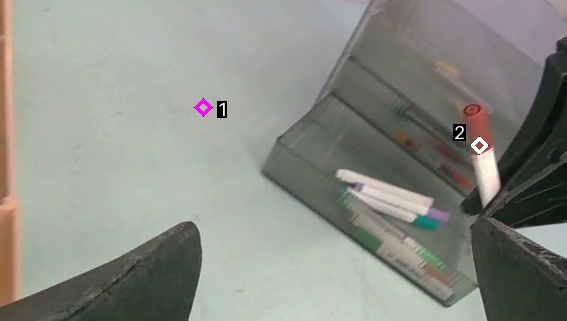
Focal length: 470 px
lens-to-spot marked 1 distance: 0.53 meters
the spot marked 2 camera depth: 0.25 meters
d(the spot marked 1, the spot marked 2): 0.34 meters
